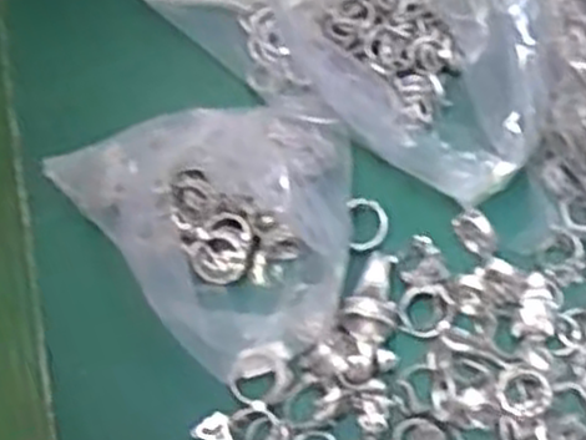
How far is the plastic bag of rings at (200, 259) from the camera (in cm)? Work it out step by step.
Endpoints: (43, 167), (352, 167)
Actual size: about 13.9 cm
Size in pixels = 352 - 43 = 309 px
Focal length: about 940 px
Distance from the camera = focal length * actual size / size in pixels = 940 * 13.9 / 309 = 42.3 cm
